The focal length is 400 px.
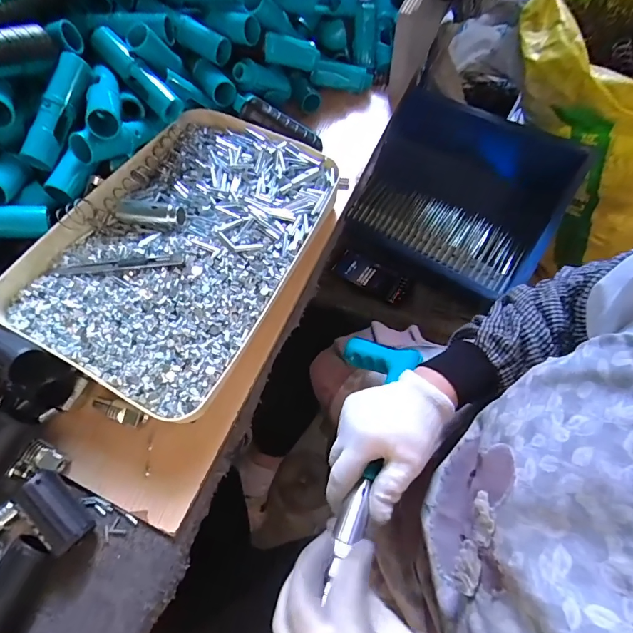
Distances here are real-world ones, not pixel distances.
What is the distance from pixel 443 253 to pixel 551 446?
49.4 cm

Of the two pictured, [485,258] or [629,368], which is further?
[485,258]

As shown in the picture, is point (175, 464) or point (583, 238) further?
point (583, 238)

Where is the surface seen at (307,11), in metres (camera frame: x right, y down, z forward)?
(-0.012, -0.403, 0.523)

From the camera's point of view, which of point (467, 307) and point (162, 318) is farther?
point (467, 307)

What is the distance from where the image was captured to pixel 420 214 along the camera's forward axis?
0.732 metres

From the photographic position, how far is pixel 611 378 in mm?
237

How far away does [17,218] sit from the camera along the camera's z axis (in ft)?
1.221

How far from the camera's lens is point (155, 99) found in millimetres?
436

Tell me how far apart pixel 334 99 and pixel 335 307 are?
0.358 m

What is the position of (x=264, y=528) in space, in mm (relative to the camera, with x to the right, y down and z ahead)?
(-105, 429, 802)

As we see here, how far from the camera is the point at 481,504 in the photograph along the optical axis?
11.26 inches

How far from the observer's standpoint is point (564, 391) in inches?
10.49

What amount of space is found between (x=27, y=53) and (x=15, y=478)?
394 mm

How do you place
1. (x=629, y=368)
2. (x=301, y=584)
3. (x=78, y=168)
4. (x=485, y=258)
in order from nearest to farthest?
1. (x=629, y=368)
2. (x=301, y=584)
3. (x=78, y=168)
4. (x=485, y=258)

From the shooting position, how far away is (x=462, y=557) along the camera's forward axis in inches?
11.39

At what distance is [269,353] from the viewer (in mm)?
402

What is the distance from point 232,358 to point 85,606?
218mm

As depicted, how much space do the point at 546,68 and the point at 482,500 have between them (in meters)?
0.591

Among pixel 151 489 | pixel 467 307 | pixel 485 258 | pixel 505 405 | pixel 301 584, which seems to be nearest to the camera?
pixel 301 584

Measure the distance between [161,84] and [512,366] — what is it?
0.468m

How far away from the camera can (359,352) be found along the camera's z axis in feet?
1.685

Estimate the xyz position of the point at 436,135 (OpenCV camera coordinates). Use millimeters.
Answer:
(224, -338, 738)
